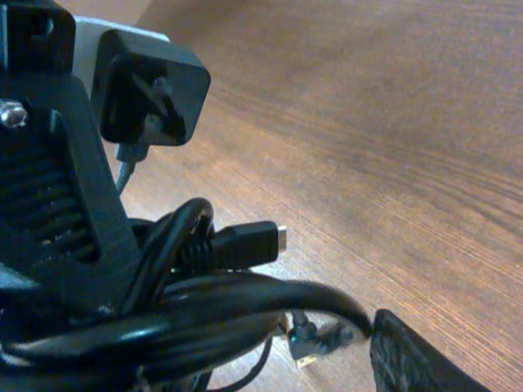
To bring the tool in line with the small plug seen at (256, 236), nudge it left.
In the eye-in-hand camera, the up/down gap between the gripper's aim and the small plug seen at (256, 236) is 0.005 m up.
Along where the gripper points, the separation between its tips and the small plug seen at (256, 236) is 0.038 m.
